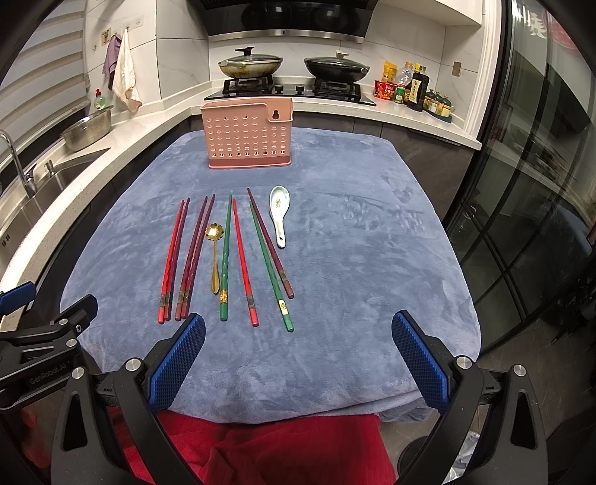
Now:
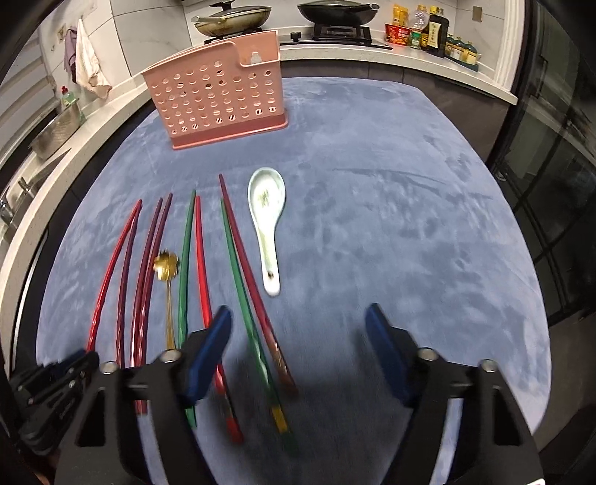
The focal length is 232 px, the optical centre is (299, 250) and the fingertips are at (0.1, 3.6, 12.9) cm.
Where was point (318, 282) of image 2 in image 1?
[305, 244]
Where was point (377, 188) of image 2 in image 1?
[343, 204]
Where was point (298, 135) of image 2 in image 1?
[297, 171]
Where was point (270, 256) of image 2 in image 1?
[280, 230]
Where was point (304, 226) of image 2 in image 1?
[299, 219]
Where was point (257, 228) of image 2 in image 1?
[273, 217]
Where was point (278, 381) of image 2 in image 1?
[283, 288]
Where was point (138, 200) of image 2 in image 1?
[187, 196]
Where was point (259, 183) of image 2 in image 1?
[275, 194]
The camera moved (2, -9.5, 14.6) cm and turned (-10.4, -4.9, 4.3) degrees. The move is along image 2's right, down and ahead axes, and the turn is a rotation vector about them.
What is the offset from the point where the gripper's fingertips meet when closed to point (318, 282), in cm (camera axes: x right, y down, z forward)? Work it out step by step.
Same point in image 1: (305, 244)
Lens distortion: small
Without the rotation = (305, 244) rotated by (10.4, 4.9, -4.3) degrees = (323, 200)
Disparity in y = 200 - 282 = -82 px
Pixels from centre = 200 - 250 = -50 px
Depth = (focal length * move down - pixels from centre * move ahead) / disparity = (232 * (-9.5) - (-50) * 14.6) / (-82) = (-2204 - (-730)) / (-82) = -1474 / (-82) = 18.0 cm
Right of the camera = (x - centre x) * depth / focal length = (318 - 299) * 18.0 / 232 = 1.5 cm
Down from the camera = (y - centre y) * depth / focal length = (282 - 250) * 18.0 / 232 = 2.5 cm
From the fingertips = (right, down, depth) - fingertips = (1.5, 2.5, 18.0) - (0.1, 3.6, 12.9) = (1.4, -1.1, 5.1) cm
Would closing now pinch that exact spot? no
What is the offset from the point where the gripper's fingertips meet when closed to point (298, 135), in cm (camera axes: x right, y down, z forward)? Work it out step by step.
Same point in image 1: (297, 171)
Lens distortion: too large to triangulate
Depth ~ 28.6 cm
Right of the camera ~ -0.2 cm
Down from the camera ~ -15.5 cm
From the fingertips = (right, down, depth) - fingertips = (-0.2, -15.5, 28.6) - (0.1, 3.6, 12.9) = (-0.3, -19.1, 15.7) cm
Would closing now pinch that exact spot? no
